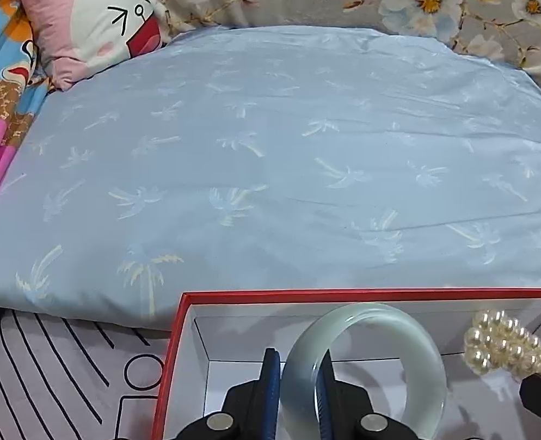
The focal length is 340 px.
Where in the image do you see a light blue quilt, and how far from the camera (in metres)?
[296, 162], 0.285 metres

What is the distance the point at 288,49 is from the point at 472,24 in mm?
529

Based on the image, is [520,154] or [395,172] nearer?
[395,172]

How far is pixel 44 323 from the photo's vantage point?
19.7 centimetres

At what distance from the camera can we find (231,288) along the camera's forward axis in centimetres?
18.6

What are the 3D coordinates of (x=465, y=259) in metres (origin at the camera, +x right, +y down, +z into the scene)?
(0.135, 0.024, 0.203)

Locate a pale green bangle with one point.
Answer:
[405,347]

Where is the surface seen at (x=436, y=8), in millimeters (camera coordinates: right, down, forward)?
(409, -573, 670)

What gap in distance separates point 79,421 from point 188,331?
0.320 ft

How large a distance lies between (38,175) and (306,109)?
0.998 ft

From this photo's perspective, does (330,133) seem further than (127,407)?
Yes

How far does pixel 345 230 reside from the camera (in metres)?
0.223

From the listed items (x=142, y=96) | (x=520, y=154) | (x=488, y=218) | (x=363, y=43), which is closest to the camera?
(x=488, y=218)

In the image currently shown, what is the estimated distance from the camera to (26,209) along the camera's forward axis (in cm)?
24.2

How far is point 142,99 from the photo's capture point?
414 mm

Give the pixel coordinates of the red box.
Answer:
[373, 294]

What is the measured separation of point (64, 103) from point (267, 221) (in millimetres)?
449

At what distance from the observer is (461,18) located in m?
0.669

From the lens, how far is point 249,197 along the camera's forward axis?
0.805ft

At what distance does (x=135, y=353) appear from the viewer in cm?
18.5
